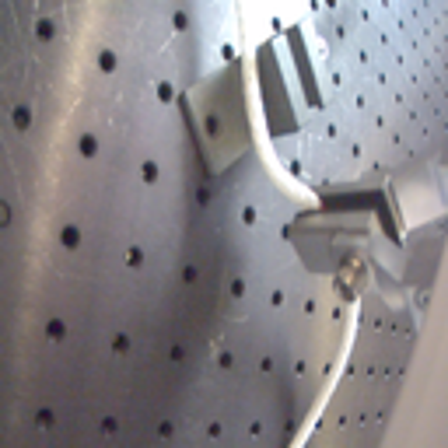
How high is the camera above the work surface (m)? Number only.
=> 0.126
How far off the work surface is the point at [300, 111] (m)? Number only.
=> 0.029
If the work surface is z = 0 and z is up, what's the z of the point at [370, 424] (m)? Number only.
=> 0.000
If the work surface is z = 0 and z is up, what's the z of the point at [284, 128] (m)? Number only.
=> 0.021
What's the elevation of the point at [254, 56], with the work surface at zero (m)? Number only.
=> 0.017
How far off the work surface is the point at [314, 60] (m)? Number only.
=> 0.029
